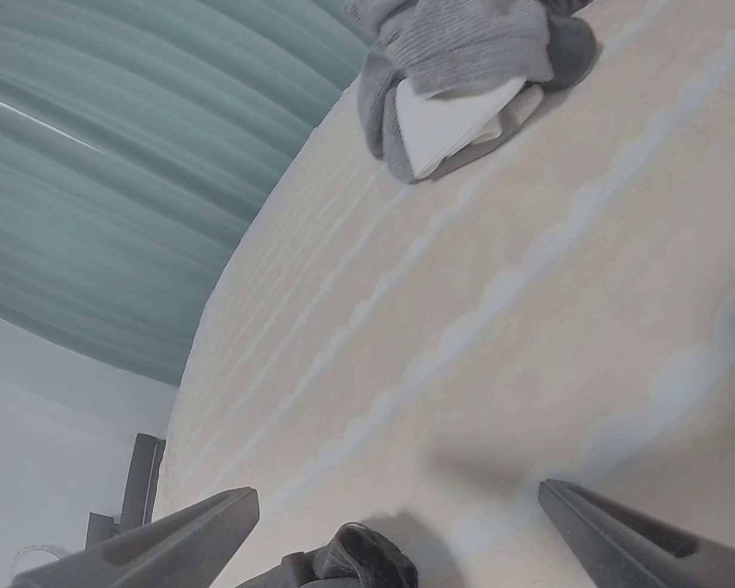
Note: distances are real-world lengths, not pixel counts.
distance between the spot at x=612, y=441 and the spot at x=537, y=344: 4.6 centimetres
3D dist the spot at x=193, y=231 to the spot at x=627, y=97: 177.4 centimetres
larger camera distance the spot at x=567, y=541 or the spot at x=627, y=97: the spot at x=627, y=97
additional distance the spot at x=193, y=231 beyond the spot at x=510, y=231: 138.5 centimetres
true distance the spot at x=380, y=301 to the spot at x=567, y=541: 16.8 centimetres
